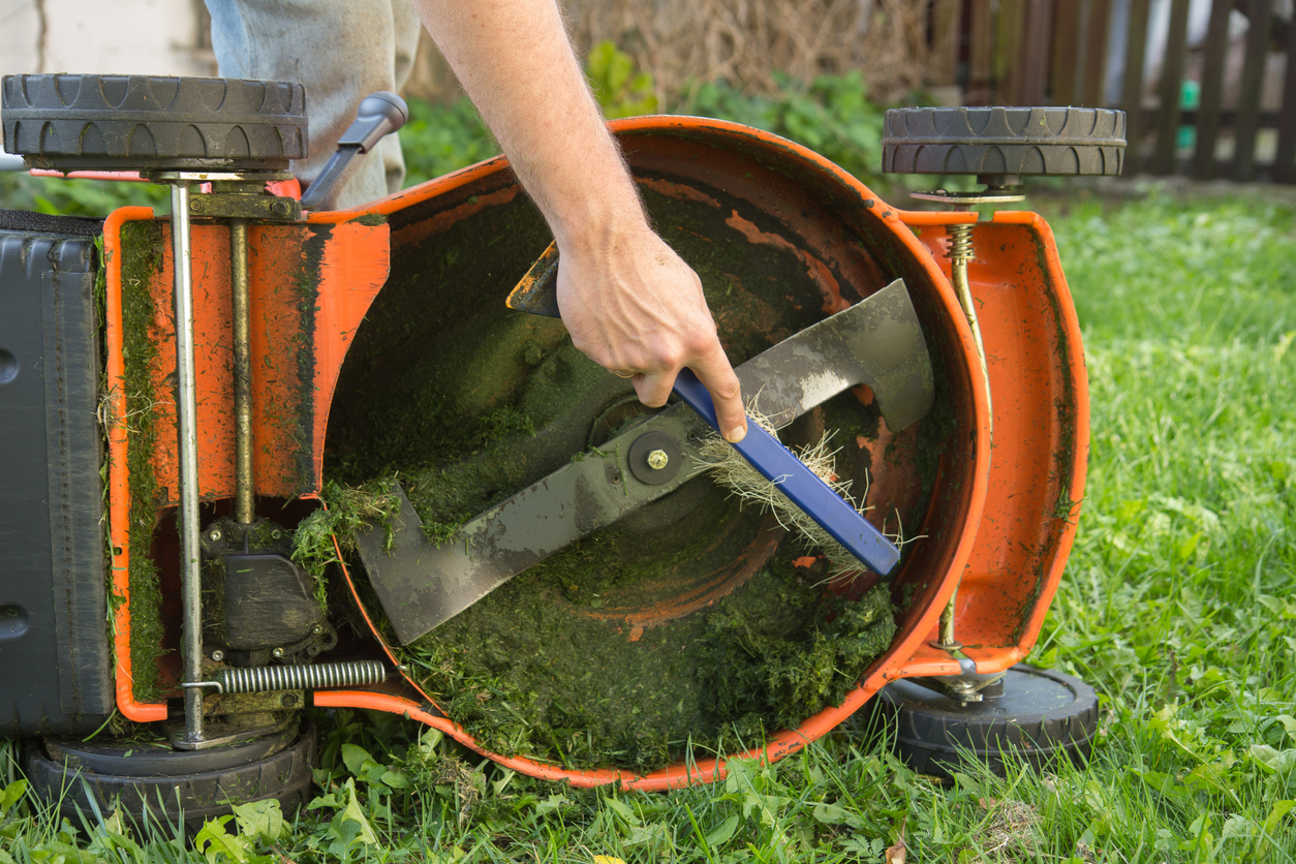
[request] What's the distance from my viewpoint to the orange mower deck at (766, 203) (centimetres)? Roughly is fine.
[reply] Roughly 116 centimeters from the viewpoint.
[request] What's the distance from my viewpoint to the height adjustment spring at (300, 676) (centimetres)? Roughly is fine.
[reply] Roughly 105 centimeters from the viewpoint.
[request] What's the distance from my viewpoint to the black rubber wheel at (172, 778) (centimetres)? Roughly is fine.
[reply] Roughly 103 centimeters from the viewpoint.
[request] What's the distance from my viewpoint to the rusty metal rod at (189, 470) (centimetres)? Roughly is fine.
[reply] Roughly 99 centimeters from the viewpoint.
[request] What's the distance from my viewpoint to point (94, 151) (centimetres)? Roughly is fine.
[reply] Roughly 93 centimeters from the viewpoint.
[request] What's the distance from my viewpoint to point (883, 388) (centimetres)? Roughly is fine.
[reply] Roughly 114 centimeters from the viewpoint.
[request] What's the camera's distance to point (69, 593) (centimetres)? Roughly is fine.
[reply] Its depth is about 100 centimeters.
